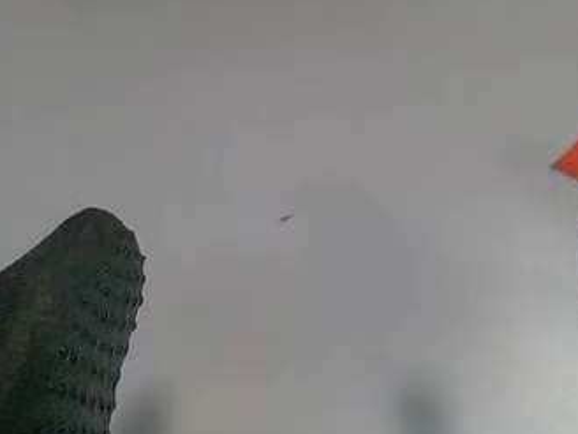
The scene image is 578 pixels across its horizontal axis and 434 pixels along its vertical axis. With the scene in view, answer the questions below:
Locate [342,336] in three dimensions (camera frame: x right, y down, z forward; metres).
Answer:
(0.018, 0.038, 0.232)

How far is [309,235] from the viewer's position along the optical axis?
272mm

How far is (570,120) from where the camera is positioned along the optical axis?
0.320m

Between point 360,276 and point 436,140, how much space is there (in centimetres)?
9.2

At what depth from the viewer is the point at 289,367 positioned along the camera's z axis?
0.223 meters

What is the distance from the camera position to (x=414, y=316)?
23.5 cm

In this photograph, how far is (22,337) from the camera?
7.0 centimetres

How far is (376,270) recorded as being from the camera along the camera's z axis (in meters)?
0.254

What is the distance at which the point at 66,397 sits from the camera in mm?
74

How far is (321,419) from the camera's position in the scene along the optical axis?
20.8cm

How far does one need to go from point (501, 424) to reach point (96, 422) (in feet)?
0.484

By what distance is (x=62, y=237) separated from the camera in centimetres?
8.9

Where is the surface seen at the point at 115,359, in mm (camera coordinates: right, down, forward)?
(-22, 18, 92)

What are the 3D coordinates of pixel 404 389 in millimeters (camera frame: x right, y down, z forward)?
(35, 51, 214)

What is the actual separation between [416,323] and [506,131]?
0.123 m
